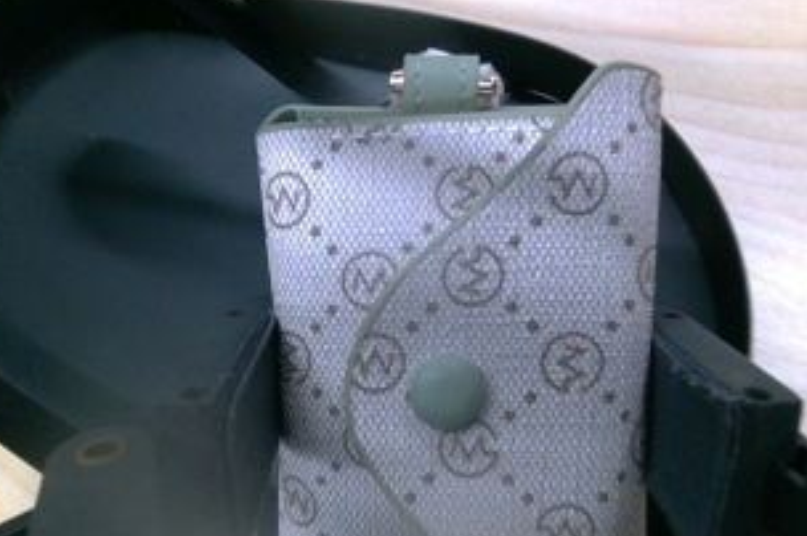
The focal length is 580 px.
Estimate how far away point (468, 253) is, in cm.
7.7
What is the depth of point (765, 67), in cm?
13.9
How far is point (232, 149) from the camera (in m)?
0.192
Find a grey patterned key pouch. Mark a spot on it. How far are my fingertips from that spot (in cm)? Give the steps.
Where the fingertips would meet: pixel (440, 335), depth ≈ 11.2 cm
Grey patterned key pouch: pixel (463, 216), depth ≈ 7.7 cm
Forward = object depth - fingertip depth = 7.7 - 11.2 = -3.5 cm
Right of the fingertips ≈ 0.0 cm
Down from the fingertips ≈ -1.8 cm
Distance = sqrt(forward^2 + right^2 + down^2) = sqrt((-3.5)^2 + 0.0^2 + (-1.8)^2) = 3.9 cm
